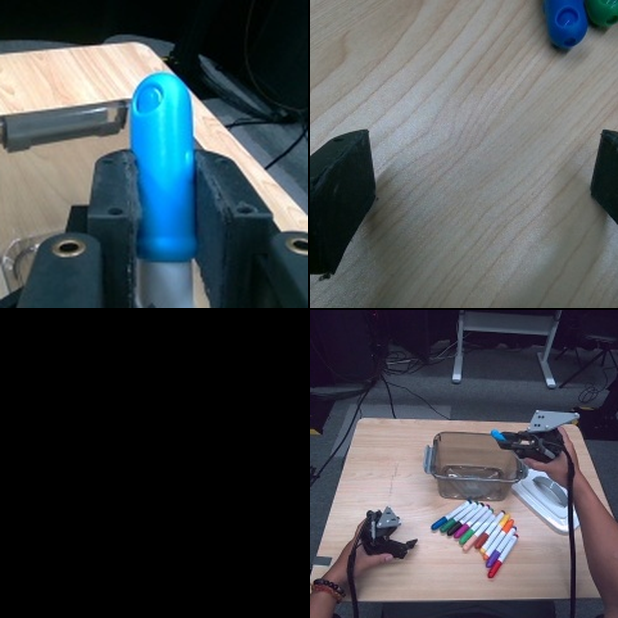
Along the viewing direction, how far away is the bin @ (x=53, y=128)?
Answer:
11.2 inches.
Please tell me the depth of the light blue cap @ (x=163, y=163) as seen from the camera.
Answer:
4.0 inches.
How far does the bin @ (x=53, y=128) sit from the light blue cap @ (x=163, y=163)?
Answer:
7.8 inches.
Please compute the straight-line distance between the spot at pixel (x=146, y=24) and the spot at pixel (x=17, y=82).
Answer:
45.3 inches.
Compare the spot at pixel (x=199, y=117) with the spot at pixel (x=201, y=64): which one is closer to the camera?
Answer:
The spot at pixel (x=199, y=117).
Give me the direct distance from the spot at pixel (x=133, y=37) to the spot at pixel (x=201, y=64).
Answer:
13.3 inches.
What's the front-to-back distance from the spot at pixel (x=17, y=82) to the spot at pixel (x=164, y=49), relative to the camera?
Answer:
48.7 inches.
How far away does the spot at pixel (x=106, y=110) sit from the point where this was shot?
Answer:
11.8 inches.
